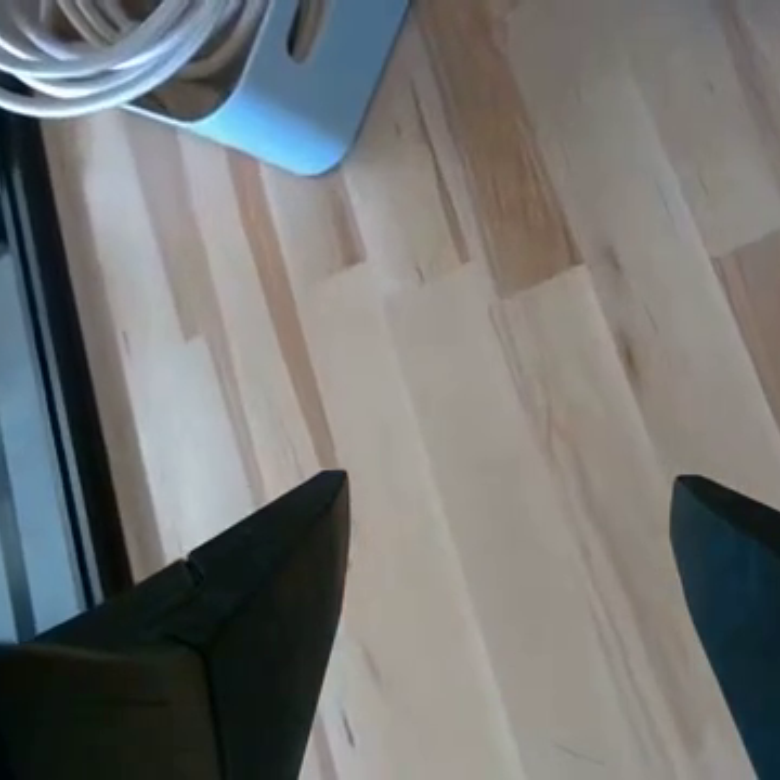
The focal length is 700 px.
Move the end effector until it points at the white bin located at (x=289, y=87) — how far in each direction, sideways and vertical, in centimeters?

I'd say 7.7 centimetres to the left and 7.6 centimetres up.

